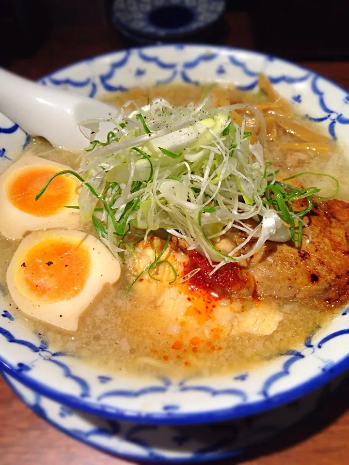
Could you tell me whether the egg yolk at pixel x=54, y=270 would fit into a gap 0.7 inches wide? (Y/N) N.
For a 2.8 inches opening, is the halved soft-boiled egg at pixel x=59, y=274 narrow enough? (Y/N) Y.
What's the range from the camera to the egg white at pixel x=67, y=306? In inches, please. Round it. 9 inches.
